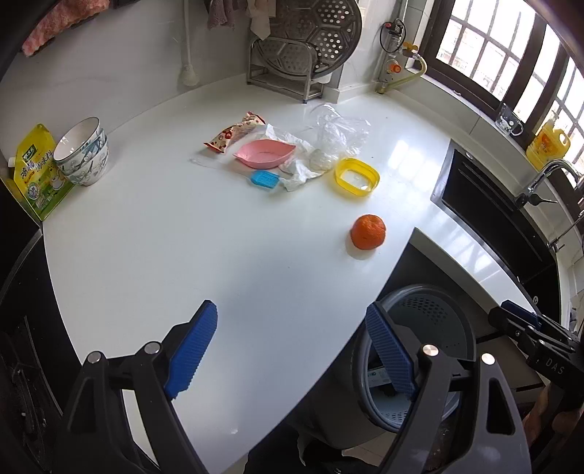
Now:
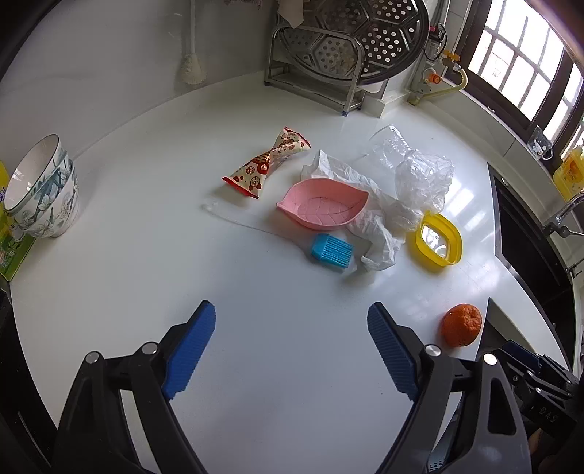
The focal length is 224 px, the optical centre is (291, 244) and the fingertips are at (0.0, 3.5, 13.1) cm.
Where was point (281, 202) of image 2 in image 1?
[236, 153]
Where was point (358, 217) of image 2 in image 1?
[287, 160]
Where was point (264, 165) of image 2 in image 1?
[229, 134]
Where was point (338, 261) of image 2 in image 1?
[266, 184]
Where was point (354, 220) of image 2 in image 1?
[284, 162]
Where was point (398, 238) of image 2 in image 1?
[314, 172]
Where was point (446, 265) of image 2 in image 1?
[364, 195]
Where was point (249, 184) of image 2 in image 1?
[219, 145]
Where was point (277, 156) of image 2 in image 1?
[239, 129]
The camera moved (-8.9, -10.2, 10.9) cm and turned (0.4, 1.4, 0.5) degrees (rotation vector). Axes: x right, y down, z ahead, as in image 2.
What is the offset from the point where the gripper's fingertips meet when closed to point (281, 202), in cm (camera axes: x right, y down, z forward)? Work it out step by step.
In image 1: (236, 153)
Lens distortion: too large to triangulate
Estimated depth ≈ 22.1 cm
Right of the camera = (x - centre x) × depth / focal length = (281 - 291) × 22.1 / 224 = -1.0 cm
Down from the camera = (y - centre y) × depth / focal length = (202 - 244) × 22.1 / 224 = -4.1 cm
From the fingertips = (right, down, depth) - fingertips = (-1.0, -4.1, 22.1) - (0.0, 3.5, 13.1) = (-1.0, -7.6, 9.0) cm
Between the fingers? no
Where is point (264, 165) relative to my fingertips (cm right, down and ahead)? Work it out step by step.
In image 1: (229, 134)
Lens distortion: too large to triangulate
Estimated depth ≈ 23.0 cm
Right of the camera ≈ -3.0 cm
Down from the camera ≈ -8.5 cm
From the fingertips = (right, down, depth) - fingertips = (-3.0, -8.5, 23.0) - (0.0, 3.5, 13.1) = (-3.0, -12.0, 9.9) cm
Between the fingers? no
